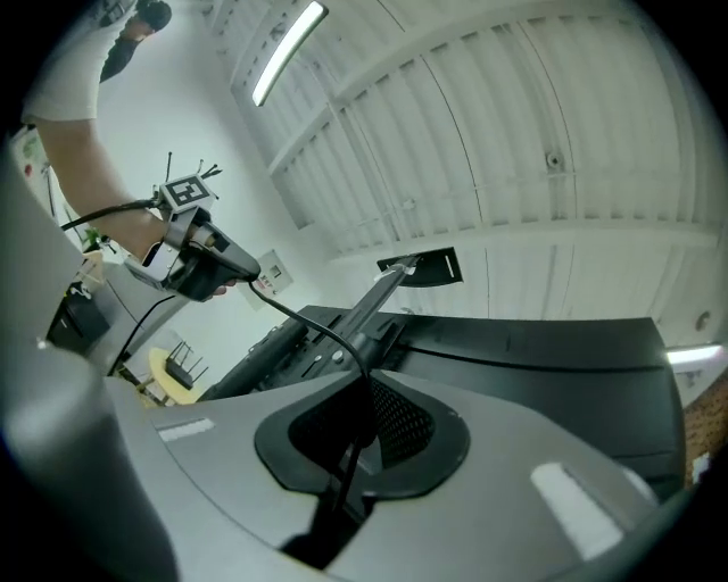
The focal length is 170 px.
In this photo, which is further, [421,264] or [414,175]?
[414,175]

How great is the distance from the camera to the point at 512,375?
17.8cm

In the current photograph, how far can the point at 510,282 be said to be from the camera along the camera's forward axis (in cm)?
129.0

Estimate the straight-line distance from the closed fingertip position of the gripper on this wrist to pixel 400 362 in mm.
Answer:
221

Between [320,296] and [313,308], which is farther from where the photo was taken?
[320,296]

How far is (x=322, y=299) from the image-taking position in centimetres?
242.2

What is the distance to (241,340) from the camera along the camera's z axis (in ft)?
5.25

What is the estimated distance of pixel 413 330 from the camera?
1.219ft

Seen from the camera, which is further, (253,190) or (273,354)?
(253,190)

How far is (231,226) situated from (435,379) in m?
2.32

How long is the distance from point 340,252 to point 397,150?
1.54 meters

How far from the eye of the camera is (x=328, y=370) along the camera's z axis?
233mm

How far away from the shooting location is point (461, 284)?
64.02 inches

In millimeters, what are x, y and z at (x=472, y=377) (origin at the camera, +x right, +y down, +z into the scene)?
(154, 129, 208)

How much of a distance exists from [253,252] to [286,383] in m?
2.03

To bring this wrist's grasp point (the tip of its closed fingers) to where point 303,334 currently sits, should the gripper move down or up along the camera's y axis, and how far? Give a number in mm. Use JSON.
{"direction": "down", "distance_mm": 47}

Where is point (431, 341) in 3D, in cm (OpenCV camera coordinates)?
(12.8, 10.4, 31.4)

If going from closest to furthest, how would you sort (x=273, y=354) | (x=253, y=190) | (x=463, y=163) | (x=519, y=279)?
(x=273, y=354), (x=463, y=163), (x=519, y=279), (x=253, y=190)

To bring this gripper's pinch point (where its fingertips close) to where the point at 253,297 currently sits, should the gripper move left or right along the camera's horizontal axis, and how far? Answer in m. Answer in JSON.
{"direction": "left", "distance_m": 1.241}

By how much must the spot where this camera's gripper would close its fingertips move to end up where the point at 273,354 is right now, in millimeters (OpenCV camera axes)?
(-173, 75, 193)

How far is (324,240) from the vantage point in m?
2.42

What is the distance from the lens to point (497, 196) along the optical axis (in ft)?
3.25

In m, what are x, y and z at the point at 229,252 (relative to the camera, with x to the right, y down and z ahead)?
(-0.188, -0.049, 0.197)

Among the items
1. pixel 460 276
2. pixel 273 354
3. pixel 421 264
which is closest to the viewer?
pixel 273 354

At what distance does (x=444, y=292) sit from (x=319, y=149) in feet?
6.97

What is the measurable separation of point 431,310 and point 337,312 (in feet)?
5.68

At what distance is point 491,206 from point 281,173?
2603mm
